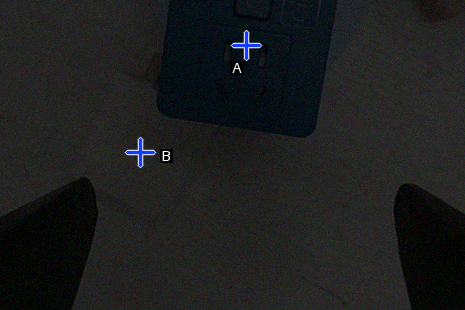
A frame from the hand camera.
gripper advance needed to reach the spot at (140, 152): 0.071 m
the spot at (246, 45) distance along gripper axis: 0.065 m
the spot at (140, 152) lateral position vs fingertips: 0.053 m left
